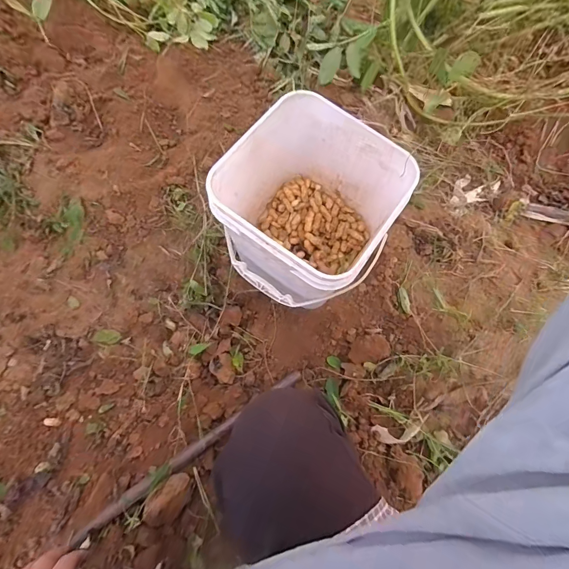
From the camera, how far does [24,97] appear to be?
875mm

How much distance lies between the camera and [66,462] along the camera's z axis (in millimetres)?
672

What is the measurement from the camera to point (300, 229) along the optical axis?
70.1 cm

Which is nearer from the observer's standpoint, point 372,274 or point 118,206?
point 372,274

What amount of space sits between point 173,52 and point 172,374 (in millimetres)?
792

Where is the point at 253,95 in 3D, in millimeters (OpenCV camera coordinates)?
(-73, -475, 881)

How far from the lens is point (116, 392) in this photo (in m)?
0.733

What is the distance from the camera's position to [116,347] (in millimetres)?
791

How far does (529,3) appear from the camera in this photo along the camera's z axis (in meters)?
0.338

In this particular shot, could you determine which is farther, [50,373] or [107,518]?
[50,373]

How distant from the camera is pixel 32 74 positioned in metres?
0.906

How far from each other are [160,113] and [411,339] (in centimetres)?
78.4

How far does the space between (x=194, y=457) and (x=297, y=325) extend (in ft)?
0.977

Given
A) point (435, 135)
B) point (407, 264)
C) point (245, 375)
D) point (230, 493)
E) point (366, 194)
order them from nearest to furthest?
point (230, 493)
point (366, 194)
point (407, 264)
point (245, 375)
point (435, 135)

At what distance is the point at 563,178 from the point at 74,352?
120.9 centimetres

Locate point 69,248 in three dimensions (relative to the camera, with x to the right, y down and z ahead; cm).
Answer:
(-47.3, -8.3, 83.7)

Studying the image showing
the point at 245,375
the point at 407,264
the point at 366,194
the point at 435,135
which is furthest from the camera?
the point at 435,135

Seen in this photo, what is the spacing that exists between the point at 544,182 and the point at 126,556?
118.4 centimetres

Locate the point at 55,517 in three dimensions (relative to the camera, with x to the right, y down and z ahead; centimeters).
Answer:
(-36.9, 37.9, 63.3)

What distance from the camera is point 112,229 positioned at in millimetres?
813

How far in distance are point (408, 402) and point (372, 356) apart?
0.439 feet

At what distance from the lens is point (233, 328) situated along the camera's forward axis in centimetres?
77.5

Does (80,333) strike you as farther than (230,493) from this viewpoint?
Yes
